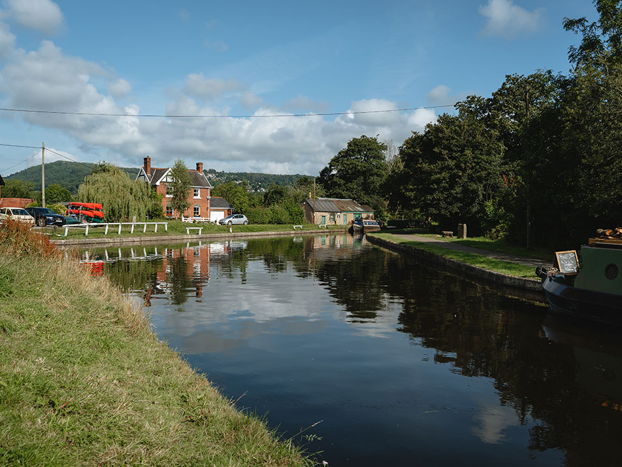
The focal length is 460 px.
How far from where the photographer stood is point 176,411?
16.2 ft

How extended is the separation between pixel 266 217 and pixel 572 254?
2241 inches

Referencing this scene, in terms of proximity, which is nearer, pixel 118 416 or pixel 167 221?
pixel 118 416

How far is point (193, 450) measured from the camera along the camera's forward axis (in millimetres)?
4081

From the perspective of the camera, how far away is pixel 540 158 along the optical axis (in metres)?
24.3

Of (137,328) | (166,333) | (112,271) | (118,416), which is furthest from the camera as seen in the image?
(112,271)

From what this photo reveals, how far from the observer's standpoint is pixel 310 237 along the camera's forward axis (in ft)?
177

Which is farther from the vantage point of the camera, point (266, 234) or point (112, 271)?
point (266, 234)

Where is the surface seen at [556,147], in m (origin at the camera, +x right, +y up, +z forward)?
(12.14, 4.25, 22.79)

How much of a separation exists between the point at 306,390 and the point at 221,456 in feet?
9.47

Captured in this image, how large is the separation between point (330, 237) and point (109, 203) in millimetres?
24432

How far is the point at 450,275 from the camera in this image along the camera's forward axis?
20.4m

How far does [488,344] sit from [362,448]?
208 inches

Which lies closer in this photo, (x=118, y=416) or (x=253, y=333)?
(x=118, y=416)

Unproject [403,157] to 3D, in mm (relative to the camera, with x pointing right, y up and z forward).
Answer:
(10835, 8834, 54113)

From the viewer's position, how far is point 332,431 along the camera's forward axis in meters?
5.52

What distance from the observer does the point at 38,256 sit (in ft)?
37.3

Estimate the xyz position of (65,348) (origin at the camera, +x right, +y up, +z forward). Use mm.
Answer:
(-3049, -1426, 5789)

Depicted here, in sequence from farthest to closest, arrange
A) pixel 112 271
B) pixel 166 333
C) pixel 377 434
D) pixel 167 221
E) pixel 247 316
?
pixel 167 221 → pixel 112 271 → pixel 247 316 → pixel 166 333 → pixel 377 434

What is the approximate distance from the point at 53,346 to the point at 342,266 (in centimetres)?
1855

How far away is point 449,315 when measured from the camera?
1216 cm

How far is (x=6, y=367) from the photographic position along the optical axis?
460 cm

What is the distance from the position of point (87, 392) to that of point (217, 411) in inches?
52.9
